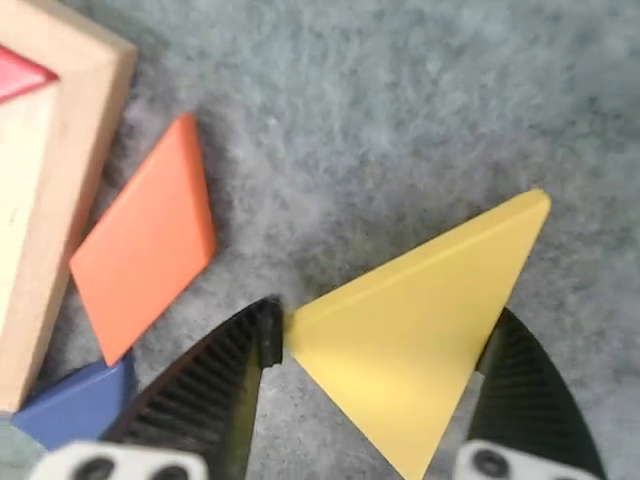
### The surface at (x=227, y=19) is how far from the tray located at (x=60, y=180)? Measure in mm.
51 mm.

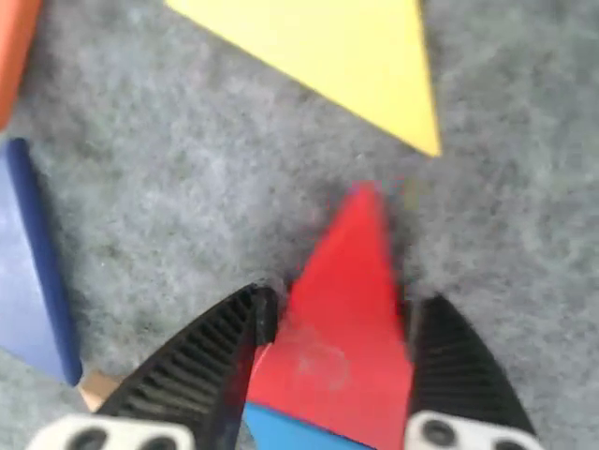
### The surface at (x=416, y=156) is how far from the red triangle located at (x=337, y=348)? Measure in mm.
57 mm.

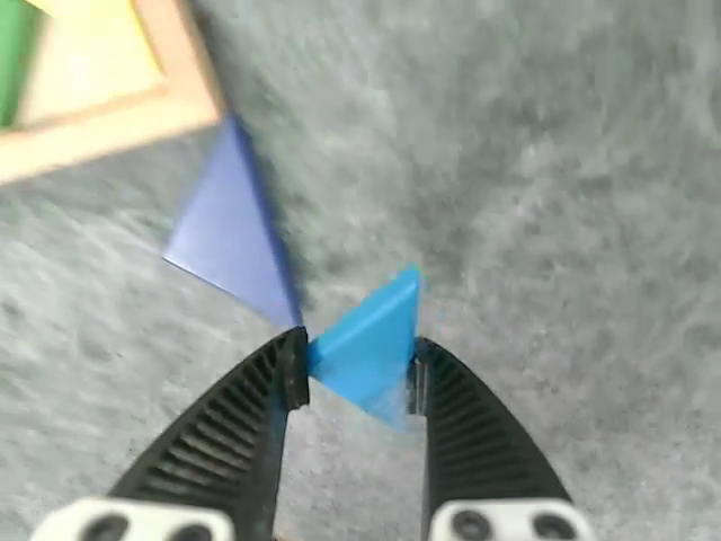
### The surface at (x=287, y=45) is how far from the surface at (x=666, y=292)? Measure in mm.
135 mm.

